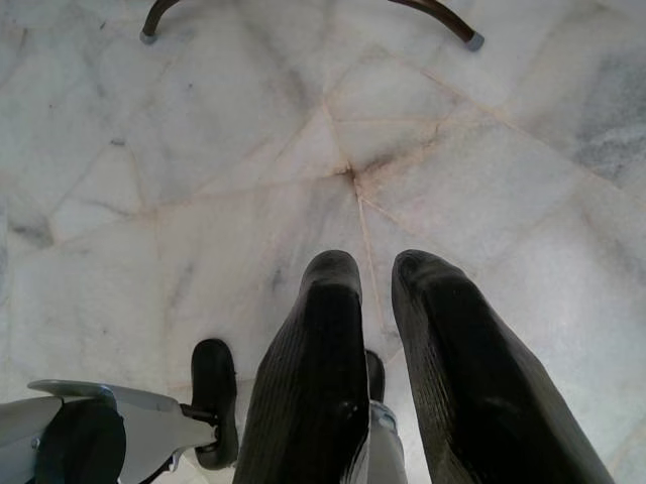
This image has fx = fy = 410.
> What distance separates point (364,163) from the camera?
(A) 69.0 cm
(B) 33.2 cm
(A) 69.0 cm
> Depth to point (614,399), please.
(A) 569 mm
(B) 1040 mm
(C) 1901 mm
(A) 569 mm
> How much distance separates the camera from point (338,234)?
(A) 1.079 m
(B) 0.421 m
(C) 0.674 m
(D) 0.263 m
(C) 0.674 m
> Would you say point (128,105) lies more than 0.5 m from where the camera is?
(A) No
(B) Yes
(B) Yes
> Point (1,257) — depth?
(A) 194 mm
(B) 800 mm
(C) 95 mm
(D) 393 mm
(B) 800 mm
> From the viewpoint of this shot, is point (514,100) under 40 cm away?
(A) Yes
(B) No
(B) No
